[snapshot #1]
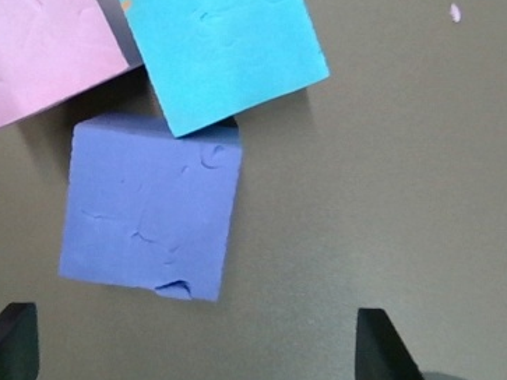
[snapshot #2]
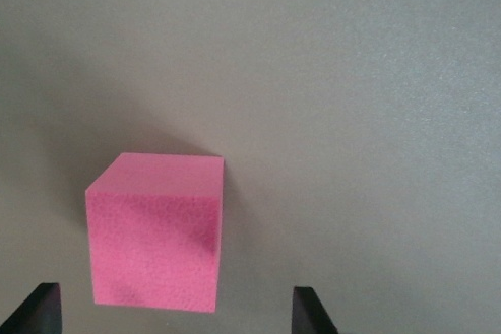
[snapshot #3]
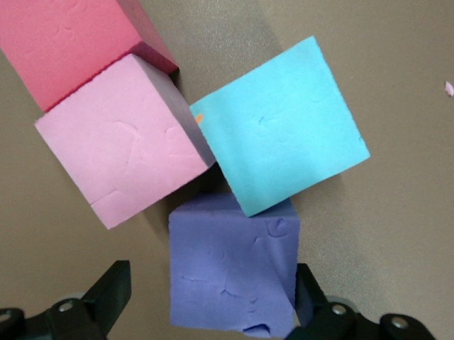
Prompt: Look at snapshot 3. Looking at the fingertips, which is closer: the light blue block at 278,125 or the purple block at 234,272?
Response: The purple block.

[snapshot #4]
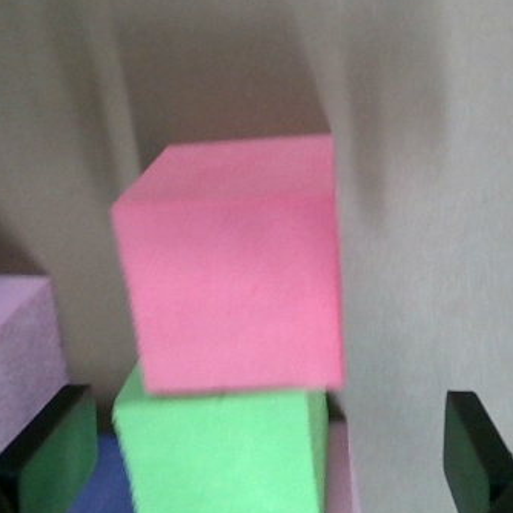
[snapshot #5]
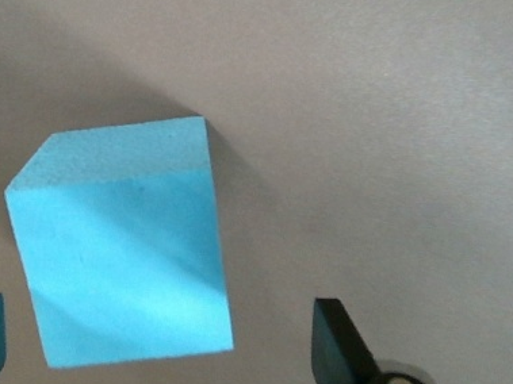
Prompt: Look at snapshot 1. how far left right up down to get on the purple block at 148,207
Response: 21 millimeters left, then 30 millimeters up.

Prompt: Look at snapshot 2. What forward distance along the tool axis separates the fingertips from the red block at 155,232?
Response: About 7 millimeters.

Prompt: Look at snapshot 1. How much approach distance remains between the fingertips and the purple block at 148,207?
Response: About 42 millimeters.

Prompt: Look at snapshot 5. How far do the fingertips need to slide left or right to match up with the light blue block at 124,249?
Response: 10 millimeters left.

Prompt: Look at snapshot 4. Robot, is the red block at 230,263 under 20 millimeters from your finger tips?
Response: No.

